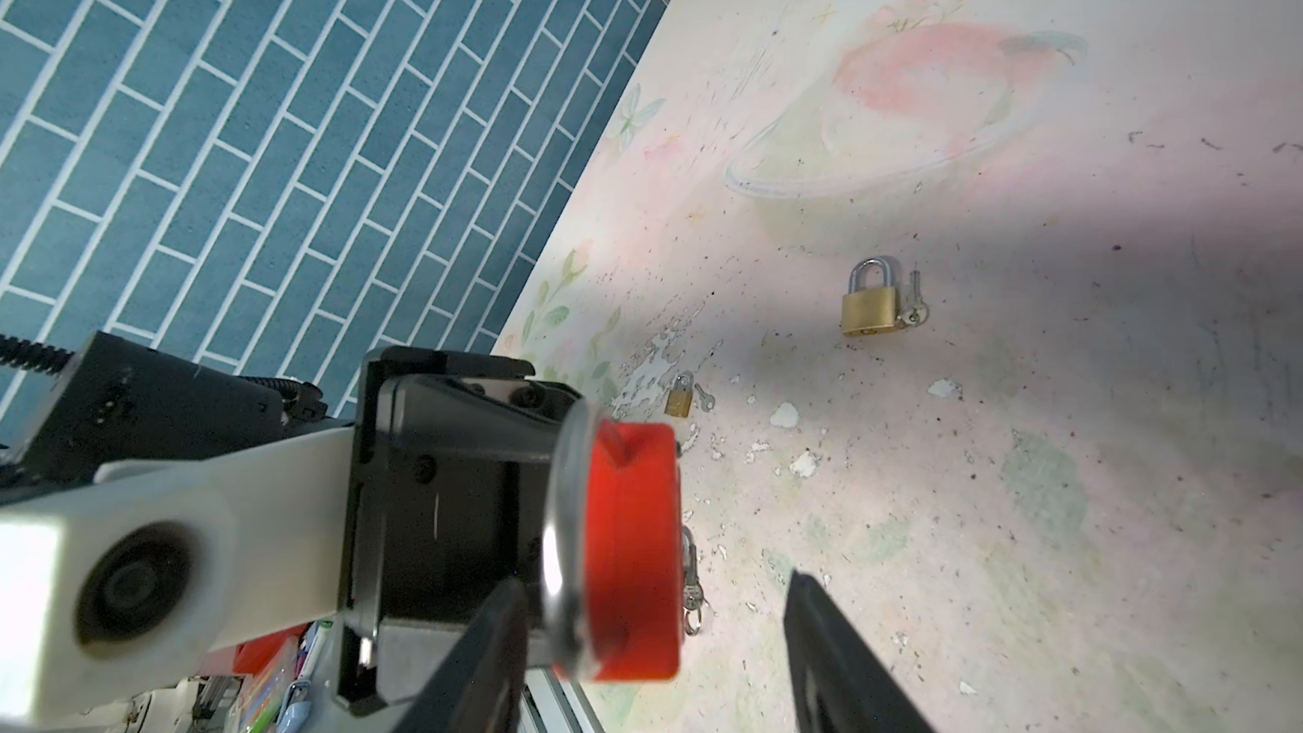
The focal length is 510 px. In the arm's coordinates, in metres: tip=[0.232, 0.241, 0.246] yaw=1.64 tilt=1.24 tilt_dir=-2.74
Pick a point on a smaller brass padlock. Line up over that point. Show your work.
Smaller brass padlock: pixel (682, 391)
Spot straight below the gripper: (990, 664)
Gap right in the picture: about -0.162 m
Gap up in the picture: about 0.190 m
Picture right, in the arm's axes = (cos(yaw), sin(yaw)) = (cos(1.64), sin(1.64)) = (-0.069, 0.998)
Picture up, in the arm's axes = (-sin(yaw), cos(yaw)) = (-0.998, -0.069)
Move = gap right * picture right + gap up * picture up = -0.162 * (-0.069, 0.998) + 0.190 * (-0.998, -0.069) = (-0.178, -0.175) m
Goal = tip + move = (0.232, 0.241) + (-0.178, -0.175) = (0.054, 0.066) m
Distance to move = sqrt((-0.178)^2 + (-0.175)^2) = 0.250 m
Lined up before the move (within 0.02 m)? 0.250 >= 0.02, so no
